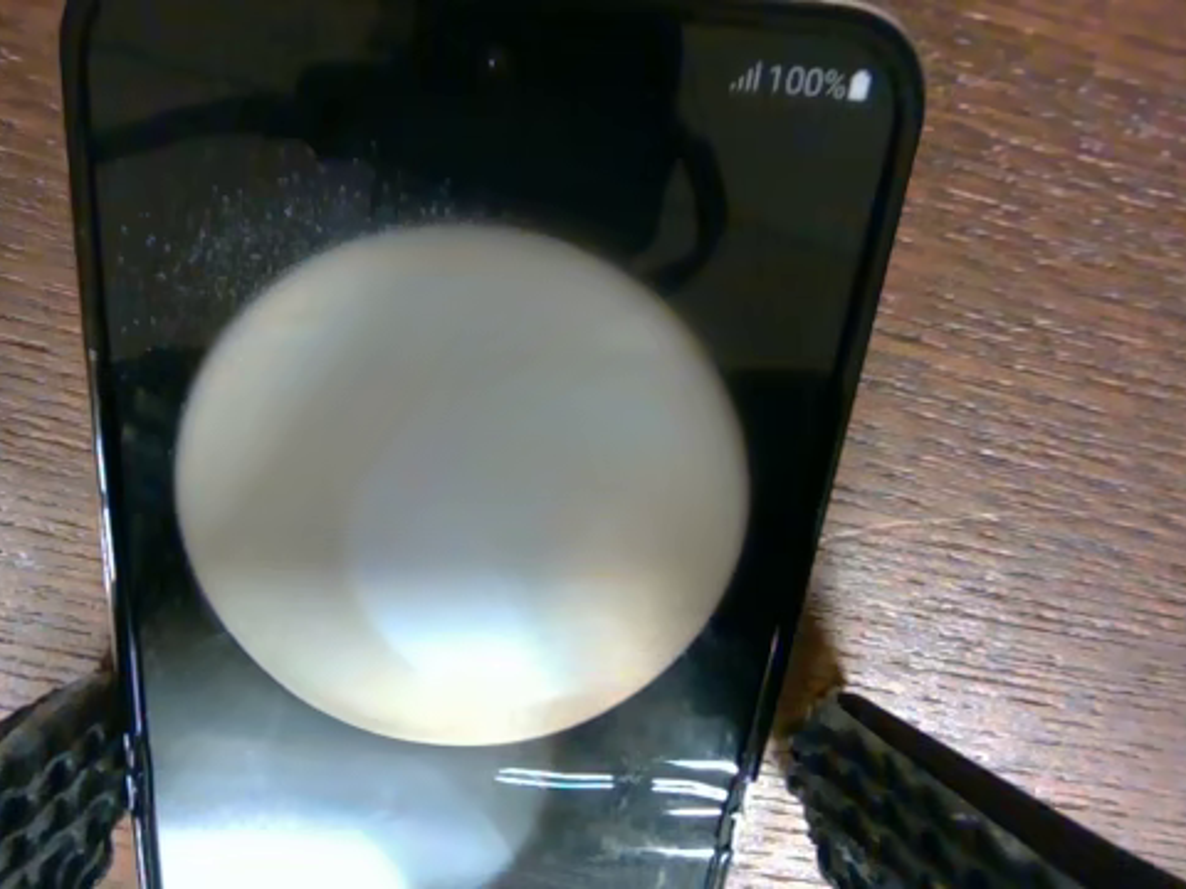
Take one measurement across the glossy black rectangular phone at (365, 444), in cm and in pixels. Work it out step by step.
Real size ~ 7.7 cm
Edges: (97, 444), (838, 444)
Size in the image = 838 - 97 = 741 px
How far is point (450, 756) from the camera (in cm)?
9.4
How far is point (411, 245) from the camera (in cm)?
7.4
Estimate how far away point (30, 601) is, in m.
0.093
